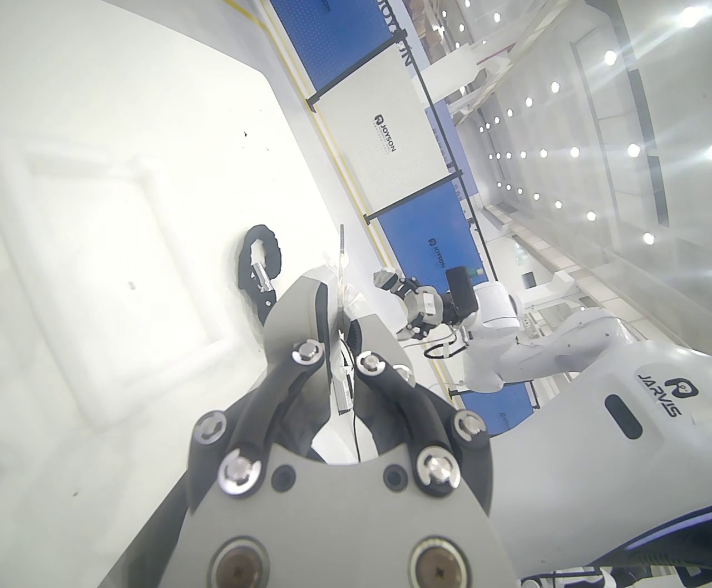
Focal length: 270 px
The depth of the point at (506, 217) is 616.2 centimetres.
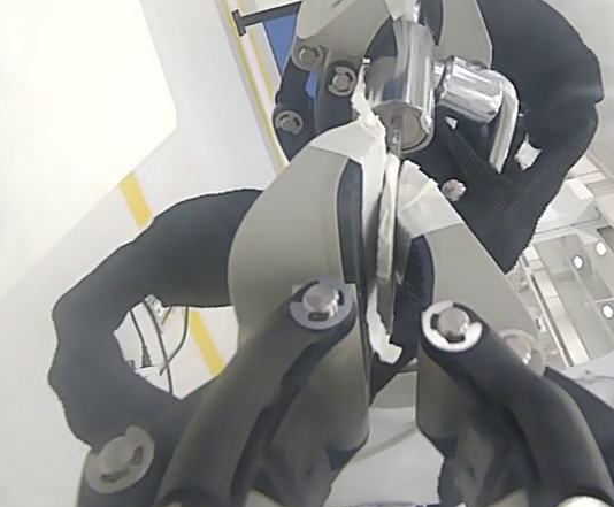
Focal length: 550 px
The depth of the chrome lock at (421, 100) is 13.8 centimetres.
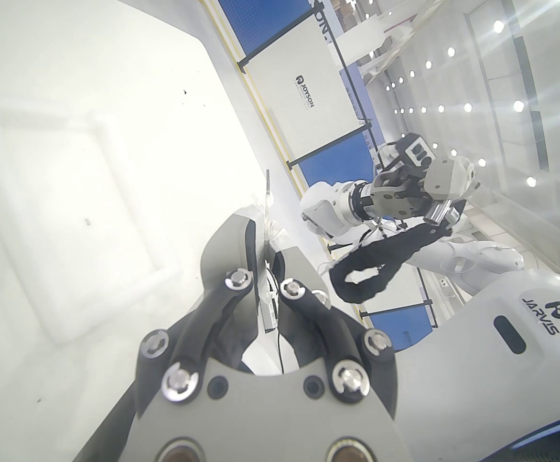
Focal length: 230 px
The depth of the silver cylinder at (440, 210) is 27.0 centimetres.
